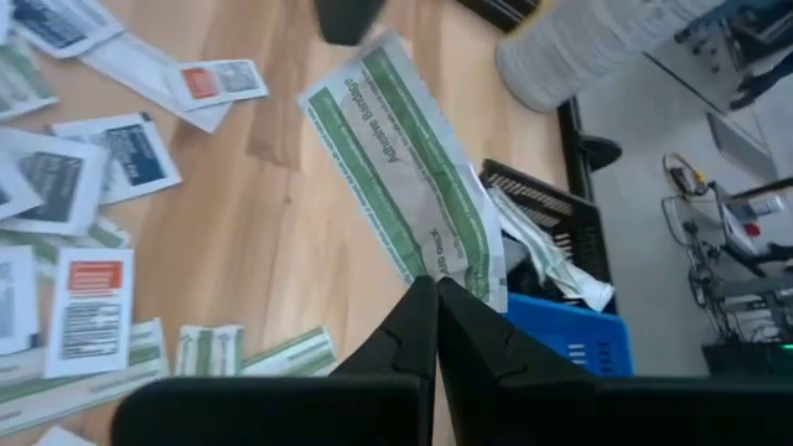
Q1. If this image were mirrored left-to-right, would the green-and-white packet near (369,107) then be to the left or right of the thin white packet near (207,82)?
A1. left

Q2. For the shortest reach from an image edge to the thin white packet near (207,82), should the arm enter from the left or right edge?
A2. left

